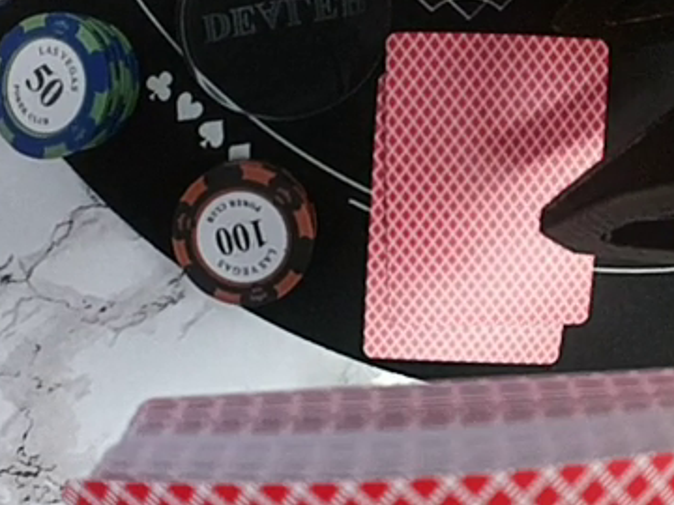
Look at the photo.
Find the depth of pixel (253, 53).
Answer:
Pixel (253, 53) lies at roughly 0.169 m from the camera.
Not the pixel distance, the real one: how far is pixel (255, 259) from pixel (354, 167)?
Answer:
In the real scene, pixel (255, 259) and pixel (354, 167) are separated by 0.039 m, point to point.
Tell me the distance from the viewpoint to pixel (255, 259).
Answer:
The camera is separated from pixel (255, 259) by 0.175 m.
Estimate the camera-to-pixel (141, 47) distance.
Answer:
Looking through the camera, pixel (141, 47) is about 0.178 m away.
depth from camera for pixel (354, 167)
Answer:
Pixel (354, 167) lies at roughly 0.183 m from the camera.
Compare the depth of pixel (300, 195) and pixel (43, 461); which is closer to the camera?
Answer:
Between pixel (300, 195) and pixel (43, 461), the one closer to the camera is pixel (300, 195).
